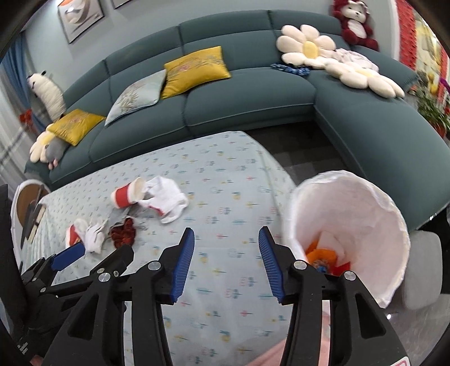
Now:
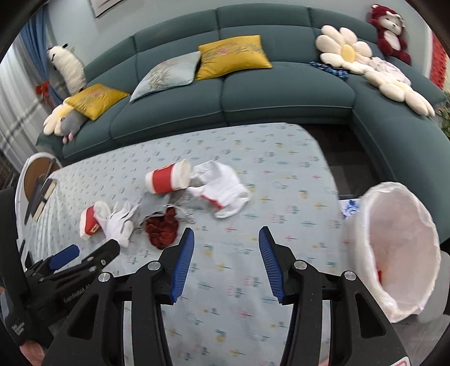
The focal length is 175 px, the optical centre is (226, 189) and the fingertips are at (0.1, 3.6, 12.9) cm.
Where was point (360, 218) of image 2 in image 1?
[286, 212]
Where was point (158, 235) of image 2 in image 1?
[119, 241]
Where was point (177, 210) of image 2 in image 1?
[133, 220]
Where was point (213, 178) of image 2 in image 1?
[157, 191]
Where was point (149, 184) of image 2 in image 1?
[113, 201]
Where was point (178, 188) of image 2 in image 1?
[133, 202]
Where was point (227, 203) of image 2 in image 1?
[168, 210]
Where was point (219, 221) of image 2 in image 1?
[164, 226]
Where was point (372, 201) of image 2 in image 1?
[305, 193]
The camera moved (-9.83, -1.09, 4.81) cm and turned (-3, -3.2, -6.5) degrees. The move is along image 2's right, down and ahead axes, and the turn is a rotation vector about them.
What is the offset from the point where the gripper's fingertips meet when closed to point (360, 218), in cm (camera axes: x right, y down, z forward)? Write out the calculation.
Match in image 1: (286, 212)
Lens distortion: too large to triangulate
Depth ≈ 20.0 cm
Right of the camera ≈ 20.0 cm
Down from the camera ≈ 4.4 cm
Offset = (right, down, depth) - fingertips = (20.0, 4.4, 20.0) - (0.1, 3.6, 12.9) = (19.9, 0.8, 7.1) cm
Would the fingertips close on that exact spot? no
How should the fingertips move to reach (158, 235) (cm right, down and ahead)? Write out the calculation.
Match in image 1: (119, 241)
Lens distortion: too large to triangulate
Depth ≈ 26.9 cm
Right of the camera ≈ -11.3 cm
Down from the camera ≈ 7.7 cm
Offset = (right, down, depth) - fingertips = (-11.3, 7.7, 26.9) - (0.1, 3.6, 12.9) = (-11.4, 4.1, 14.0) cm
Would the fingertips close on that exact spot? no
